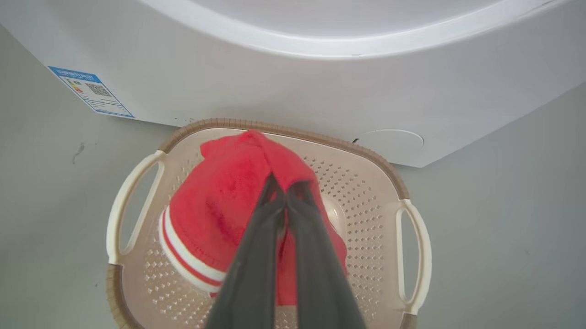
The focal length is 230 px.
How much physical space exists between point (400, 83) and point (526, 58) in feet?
0.352

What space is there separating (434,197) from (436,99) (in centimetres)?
27.1

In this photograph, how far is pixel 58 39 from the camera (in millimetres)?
243

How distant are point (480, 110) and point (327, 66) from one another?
0.192 m

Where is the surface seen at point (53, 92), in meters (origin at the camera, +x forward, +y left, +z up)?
(0.423, 0.478, 0.129)

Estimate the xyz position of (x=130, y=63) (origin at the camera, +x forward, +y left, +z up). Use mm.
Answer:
(267, 197, 114)

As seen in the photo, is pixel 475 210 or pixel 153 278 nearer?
pixel 153 278

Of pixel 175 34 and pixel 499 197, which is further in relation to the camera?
pixel 499 197

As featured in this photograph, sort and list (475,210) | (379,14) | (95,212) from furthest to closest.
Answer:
(475,210) > (95,212) > (379,14)

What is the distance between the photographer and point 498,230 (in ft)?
1.414

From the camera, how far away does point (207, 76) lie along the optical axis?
269mm

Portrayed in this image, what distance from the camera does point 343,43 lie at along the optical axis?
0.717 feet

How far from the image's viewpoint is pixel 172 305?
0.825 ft

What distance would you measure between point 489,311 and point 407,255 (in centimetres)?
17.1

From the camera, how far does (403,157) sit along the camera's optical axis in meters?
0.390

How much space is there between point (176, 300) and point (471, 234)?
514 mm

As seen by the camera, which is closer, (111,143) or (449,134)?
(449,134)

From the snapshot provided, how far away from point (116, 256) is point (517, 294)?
0.623 metres

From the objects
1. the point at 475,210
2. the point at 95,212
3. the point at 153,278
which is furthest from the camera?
the point at 475,210

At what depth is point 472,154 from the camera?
50.2cm

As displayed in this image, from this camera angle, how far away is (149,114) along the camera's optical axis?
14.56 inches

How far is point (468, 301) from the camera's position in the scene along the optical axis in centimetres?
36.8

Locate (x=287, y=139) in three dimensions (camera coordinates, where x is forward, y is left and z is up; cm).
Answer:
(29.0, 0.6, 2.3)
